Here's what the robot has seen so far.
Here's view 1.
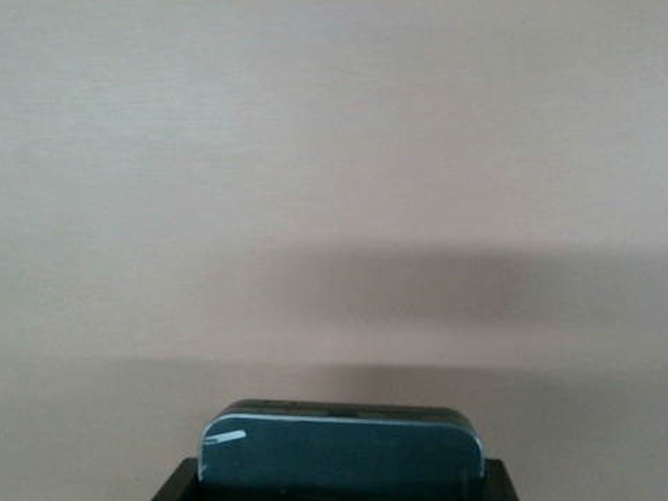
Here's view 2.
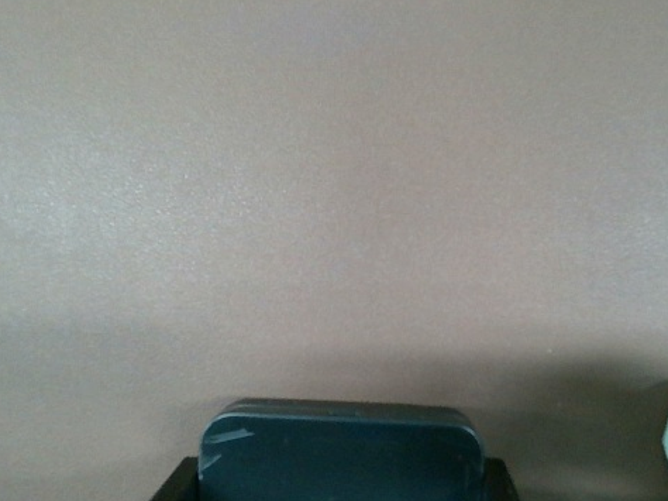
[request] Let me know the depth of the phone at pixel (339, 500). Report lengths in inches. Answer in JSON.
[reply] {"estimate_in": 5.3}
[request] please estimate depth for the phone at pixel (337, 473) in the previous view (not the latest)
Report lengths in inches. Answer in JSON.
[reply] {"estimate_in": 5.3}
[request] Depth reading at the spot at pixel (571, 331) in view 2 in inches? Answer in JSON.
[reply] {"estimate_in": 6.2}
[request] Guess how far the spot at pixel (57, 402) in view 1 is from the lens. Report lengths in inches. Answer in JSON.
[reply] {"estimate_in": 9.2}
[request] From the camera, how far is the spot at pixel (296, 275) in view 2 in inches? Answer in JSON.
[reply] {"estimate_in": 6.5}
